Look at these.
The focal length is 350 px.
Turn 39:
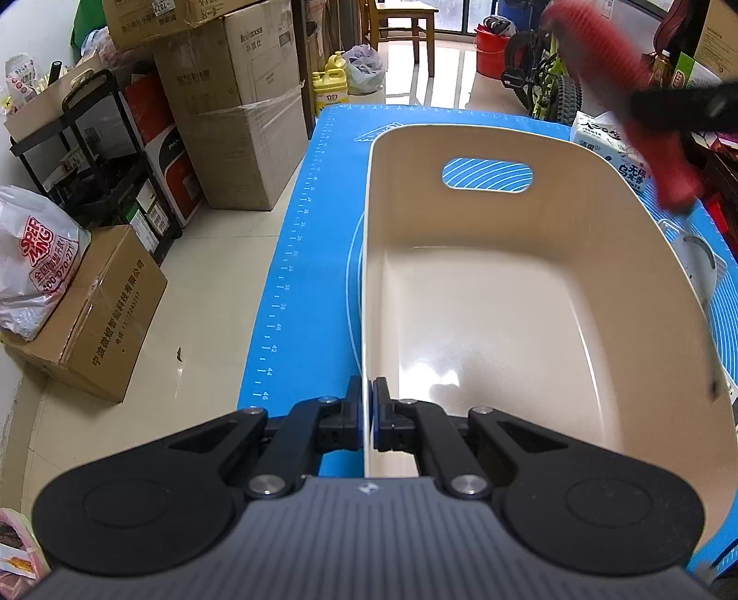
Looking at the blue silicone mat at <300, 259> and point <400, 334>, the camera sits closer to point <400, 334>.
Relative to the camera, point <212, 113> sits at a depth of 734 millimeters.
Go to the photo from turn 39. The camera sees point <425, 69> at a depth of 1759 millimeters.
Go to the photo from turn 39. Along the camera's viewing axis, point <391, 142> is 231 millimeters out.
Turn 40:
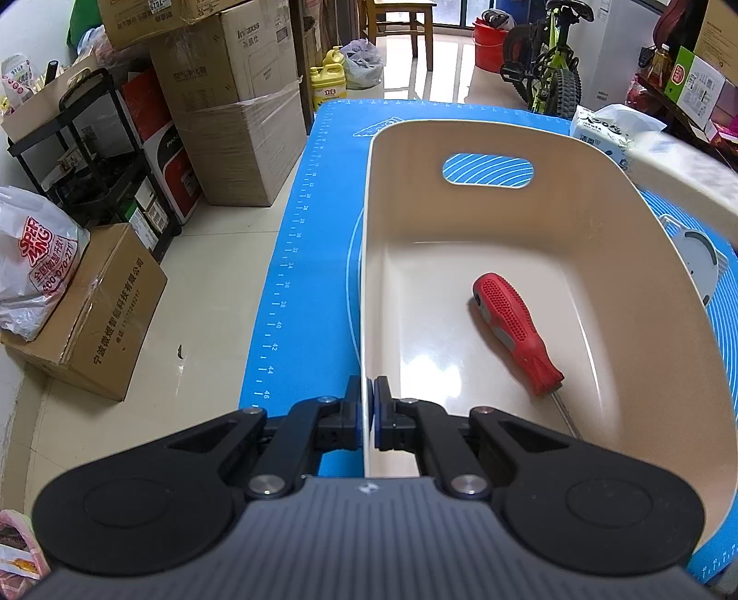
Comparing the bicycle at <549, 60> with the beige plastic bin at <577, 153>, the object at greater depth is the bicycle.
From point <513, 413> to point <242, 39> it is 902 millimeters.
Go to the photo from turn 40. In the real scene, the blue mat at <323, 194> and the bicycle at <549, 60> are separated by 879 millimeters, point to point.
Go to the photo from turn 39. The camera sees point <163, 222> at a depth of 899 millimeters.
